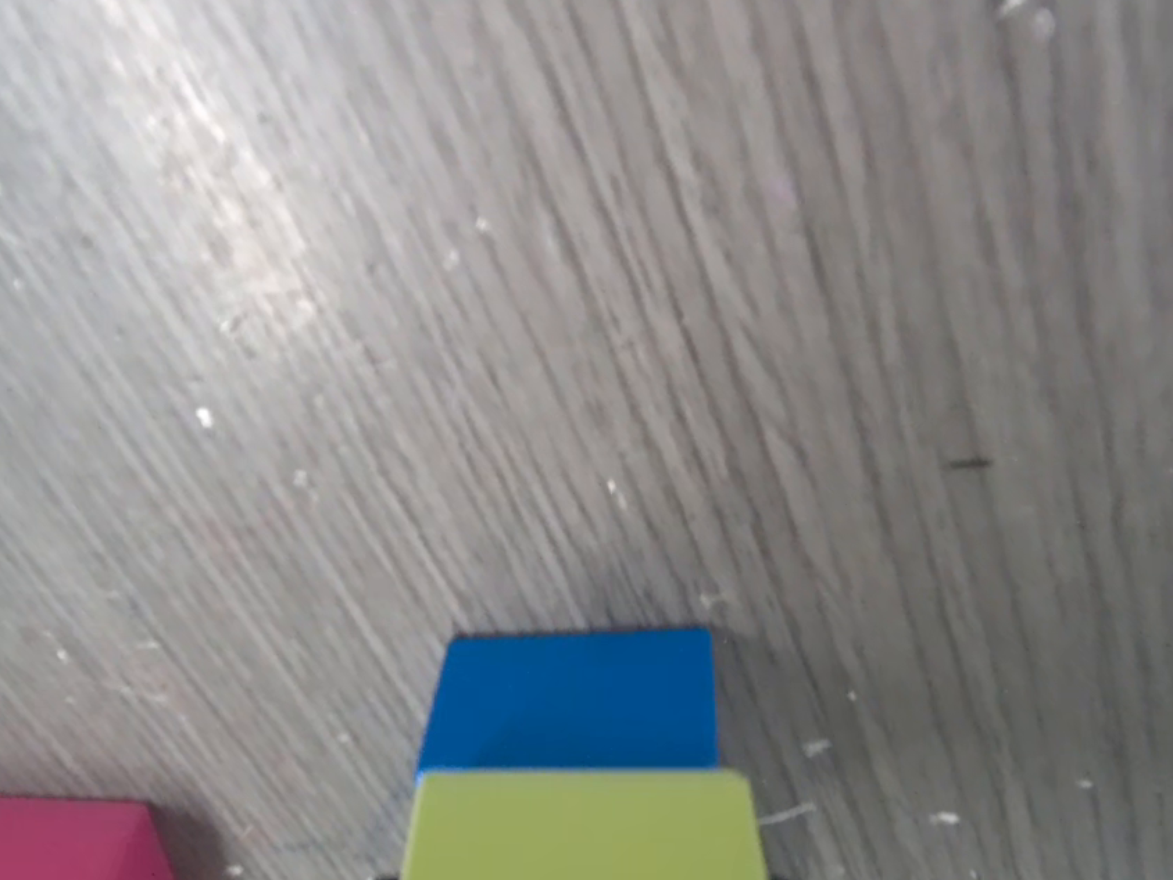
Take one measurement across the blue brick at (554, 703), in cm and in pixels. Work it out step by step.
Physical size ≈ 3.2 cm
Edge pixels: (431, 708), (716, 698)
Apparent size = √((716 - 431)² + (708 - 698)²) = 285 px
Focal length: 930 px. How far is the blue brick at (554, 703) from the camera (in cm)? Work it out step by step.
Distance from the camera = focal length × physical size / apparent size = 930 × 3.2 / 285 = 10.4 cm
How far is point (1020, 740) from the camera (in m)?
0.116
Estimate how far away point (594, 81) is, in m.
0.081
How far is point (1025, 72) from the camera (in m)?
0.079
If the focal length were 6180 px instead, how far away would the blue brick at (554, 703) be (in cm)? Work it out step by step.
Distance from the camera = focal length × physical size / apparent size = 6180 × 3.2 / 285 = 69.4 cm
